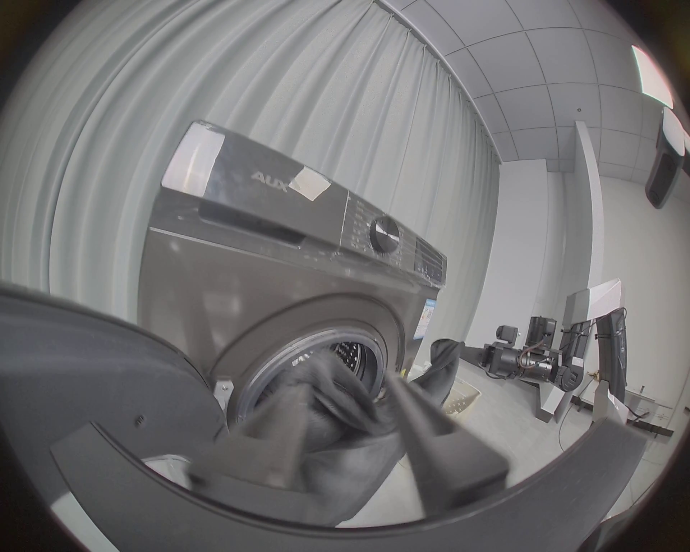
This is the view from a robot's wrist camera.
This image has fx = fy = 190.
Distance from camera: which is greater, the spot at pixel (308, 268) or the spot at pixel (408, 283)?

the spot at pixel (408, 283)

What distance is there between the spot at pixel (477, 327) and the spot at pixel (327, 241) (centimetres)?

about 266.5 cm

How far off is the spot at pixel (327, 241) from whoever took this picture (centimetres)?

about 23.7 cm

how far away is the spot at pixel (408, 283) from the spot at pixel (308, 268)
Report lengths in centimetres.

about 23.0 cm

Looking at this photo, what's the depth of the spot at pixel (291, 351) (centimetres)?

about 25.7 cm

What depth would a depth sensor at the camera report for the spot at pixel (337, 249) (centimetres)?

about 25.4 cm

At what distance from the camera does the spot at pixel (477, 327) appear (centimetres)?

about 209.4 cm

